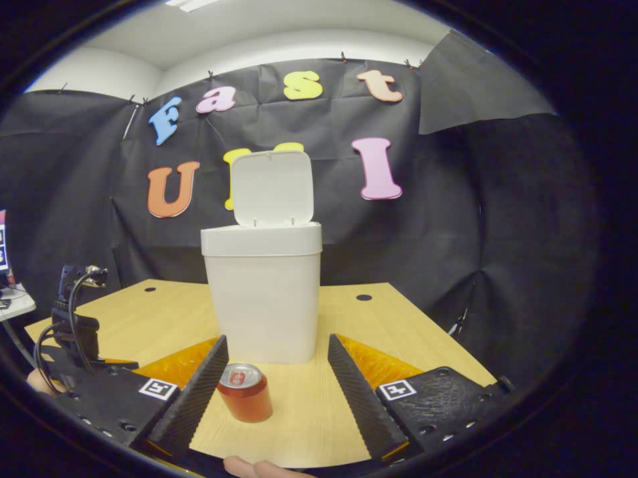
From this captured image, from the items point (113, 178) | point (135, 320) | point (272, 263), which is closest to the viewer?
point (272, 263)

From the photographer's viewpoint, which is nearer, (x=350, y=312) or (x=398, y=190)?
(x=350, y=312)

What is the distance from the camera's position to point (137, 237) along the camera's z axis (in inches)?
31.31

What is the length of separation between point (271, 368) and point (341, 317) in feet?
0.870

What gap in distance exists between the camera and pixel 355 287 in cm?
78.2

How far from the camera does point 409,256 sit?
804 millimetres

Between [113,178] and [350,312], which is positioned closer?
[350,312]

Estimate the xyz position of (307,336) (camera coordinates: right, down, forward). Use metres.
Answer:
(-0.014, 0.190, 0.329)

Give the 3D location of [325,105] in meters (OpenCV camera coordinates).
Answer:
(0.068, -0.702, 0.806)

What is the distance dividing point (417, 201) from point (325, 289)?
0.536 metres

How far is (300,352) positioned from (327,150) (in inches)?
31.77

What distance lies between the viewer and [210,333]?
1.405 ft

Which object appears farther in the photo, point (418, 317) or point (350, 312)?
point (350, 312)

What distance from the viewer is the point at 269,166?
46.4cm

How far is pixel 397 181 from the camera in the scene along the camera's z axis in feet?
2.561

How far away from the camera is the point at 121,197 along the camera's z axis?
0.762 metres

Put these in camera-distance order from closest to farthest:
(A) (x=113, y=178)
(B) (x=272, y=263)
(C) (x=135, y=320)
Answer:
1. (B) (x=272, y=263)
2. (C) (x=135, y=320)
3. (A) (x=113, y=178)

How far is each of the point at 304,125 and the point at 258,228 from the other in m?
0.761

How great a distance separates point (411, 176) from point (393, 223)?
238 mm

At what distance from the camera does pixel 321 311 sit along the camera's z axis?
23.33 inches

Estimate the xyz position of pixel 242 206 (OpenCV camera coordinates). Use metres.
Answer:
(-0.182, -0.090, 0.480)

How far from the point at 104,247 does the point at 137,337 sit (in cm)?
81.2

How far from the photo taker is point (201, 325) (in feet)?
1.519
